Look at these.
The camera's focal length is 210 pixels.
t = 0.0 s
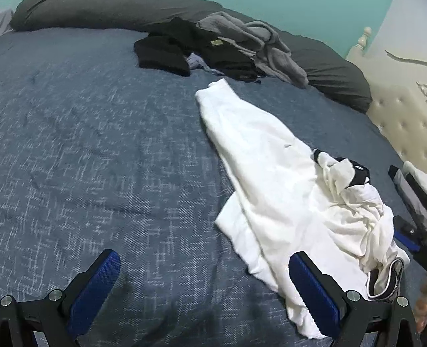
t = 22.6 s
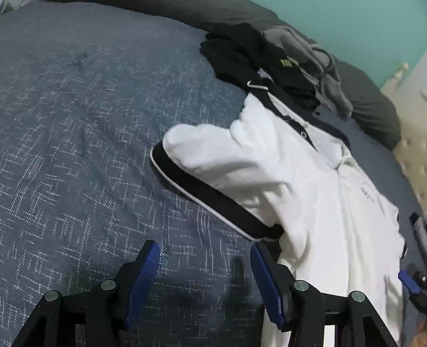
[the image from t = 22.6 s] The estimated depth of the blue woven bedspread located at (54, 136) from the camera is 0.125 m.
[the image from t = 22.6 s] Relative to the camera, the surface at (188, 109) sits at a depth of 0.228 m.
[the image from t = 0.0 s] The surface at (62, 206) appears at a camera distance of 0.144 m.
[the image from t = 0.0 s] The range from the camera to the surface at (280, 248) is 0.174 m.
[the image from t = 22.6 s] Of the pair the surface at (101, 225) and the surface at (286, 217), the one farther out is the surface at (286, 217).
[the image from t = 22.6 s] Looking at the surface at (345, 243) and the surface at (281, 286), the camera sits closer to the surface at (281, 286).
